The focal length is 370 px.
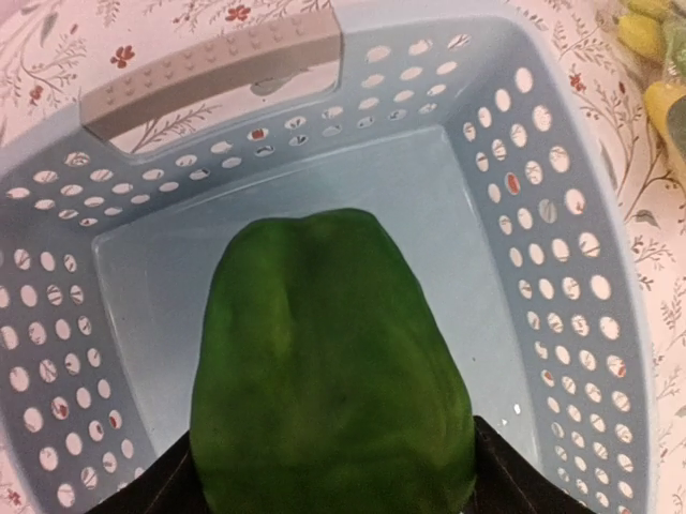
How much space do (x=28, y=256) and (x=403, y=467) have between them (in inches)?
5.91

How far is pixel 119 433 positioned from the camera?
130 mm

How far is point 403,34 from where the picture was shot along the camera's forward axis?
9.5cm

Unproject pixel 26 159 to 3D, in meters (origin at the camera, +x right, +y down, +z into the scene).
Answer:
(-0.097, -0.029, 0.082)

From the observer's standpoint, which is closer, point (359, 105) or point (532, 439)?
point (359, 105)

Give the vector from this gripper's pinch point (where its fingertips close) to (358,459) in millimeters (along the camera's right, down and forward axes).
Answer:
(3, -13, -32)

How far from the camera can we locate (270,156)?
0.154 m

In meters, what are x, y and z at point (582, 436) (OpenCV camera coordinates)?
(0.107, 0.081, 0.122)

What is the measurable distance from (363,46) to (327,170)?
0.076 m

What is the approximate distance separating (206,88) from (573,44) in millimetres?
240

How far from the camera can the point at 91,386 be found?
0.410 feet

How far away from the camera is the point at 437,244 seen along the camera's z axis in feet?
0.550

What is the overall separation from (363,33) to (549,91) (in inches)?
2.40

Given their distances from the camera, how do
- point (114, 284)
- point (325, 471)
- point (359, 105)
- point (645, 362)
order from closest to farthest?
point (325, 471) < point (645, 362) < point (359, 105) < point (114, 284)

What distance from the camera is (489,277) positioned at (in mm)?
168

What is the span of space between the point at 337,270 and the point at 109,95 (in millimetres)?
81

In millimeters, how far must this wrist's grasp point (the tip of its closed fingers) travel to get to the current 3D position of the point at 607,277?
97

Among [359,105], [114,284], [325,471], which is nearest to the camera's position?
[325,471]

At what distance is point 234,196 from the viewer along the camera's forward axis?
0.165 metres

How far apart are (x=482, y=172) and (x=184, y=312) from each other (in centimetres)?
15.0

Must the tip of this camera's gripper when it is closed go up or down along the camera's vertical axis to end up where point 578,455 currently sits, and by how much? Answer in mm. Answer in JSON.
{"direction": "down", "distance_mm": 43}

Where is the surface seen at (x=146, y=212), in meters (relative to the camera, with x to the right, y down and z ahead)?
(-0.093, -0.019, 0.159)

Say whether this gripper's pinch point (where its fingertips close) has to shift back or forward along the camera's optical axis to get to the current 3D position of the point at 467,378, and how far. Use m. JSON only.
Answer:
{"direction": "forward", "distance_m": 0.070}

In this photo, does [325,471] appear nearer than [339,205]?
Yes

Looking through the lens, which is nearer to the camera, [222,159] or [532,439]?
[222,159]

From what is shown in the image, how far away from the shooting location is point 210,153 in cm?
13.2

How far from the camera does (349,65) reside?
0.343 feet
